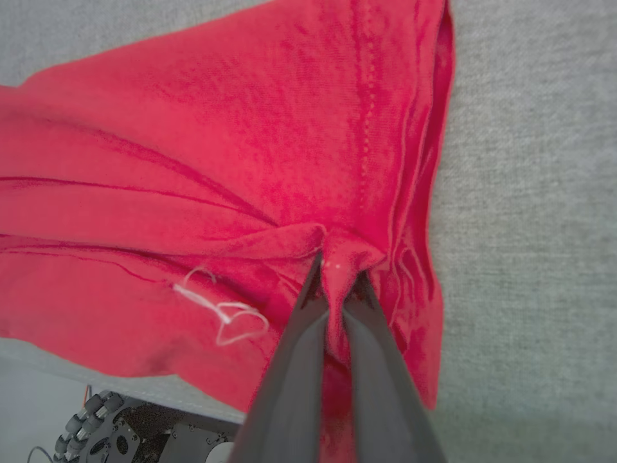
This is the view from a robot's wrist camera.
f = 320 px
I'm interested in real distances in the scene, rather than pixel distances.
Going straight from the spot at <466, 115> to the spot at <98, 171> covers 0.140 metres.
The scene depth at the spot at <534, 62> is 0.074 metres.
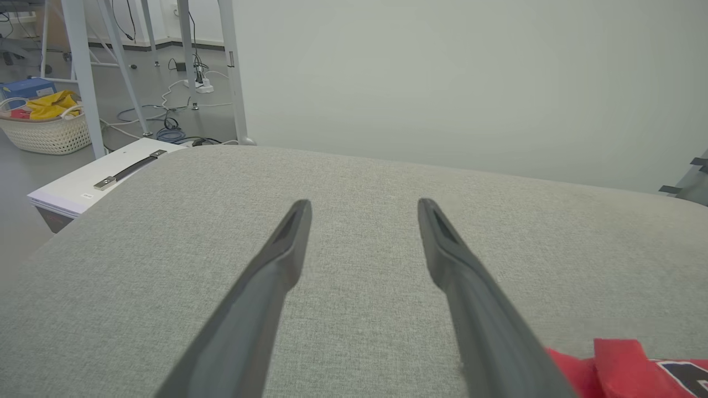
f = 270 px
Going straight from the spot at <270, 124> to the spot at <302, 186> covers 0.398 metres.
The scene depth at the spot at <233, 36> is 0.581 metres.
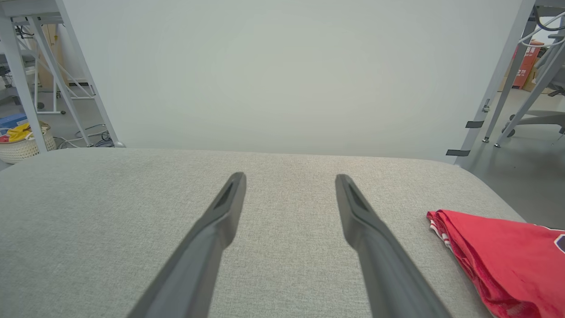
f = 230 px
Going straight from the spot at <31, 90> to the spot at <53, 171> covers 2.465 metres.
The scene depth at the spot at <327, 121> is 0.678 metres.
